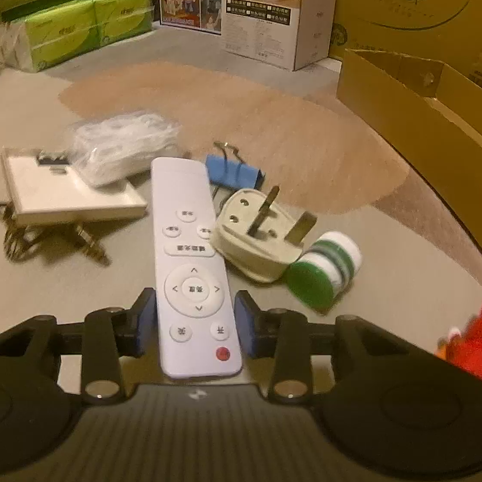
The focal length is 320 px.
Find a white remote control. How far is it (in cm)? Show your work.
Pixel: (190, 264)
Opposite edges: (155, 270), (225, 264)
Span in pixels = sqrt((225 - 155)^2 + (270 - 264)^2) = 70 px
Real span ≈ 3.6 cm
Distance from the camera = focal length * real span / span in pixels = 320 * 3.6 / 70 = 16.5 cm
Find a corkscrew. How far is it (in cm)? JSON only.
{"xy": [93, 246], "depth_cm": 18.1}
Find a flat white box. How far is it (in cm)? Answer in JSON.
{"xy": [63, 195], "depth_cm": 19.5}
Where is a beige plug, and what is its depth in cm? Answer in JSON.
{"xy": [258, 239], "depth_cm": 16.5}
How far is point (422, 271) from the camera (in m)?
0.18
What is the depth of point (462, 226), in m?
0.20
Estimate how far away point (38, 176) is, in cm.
20.1
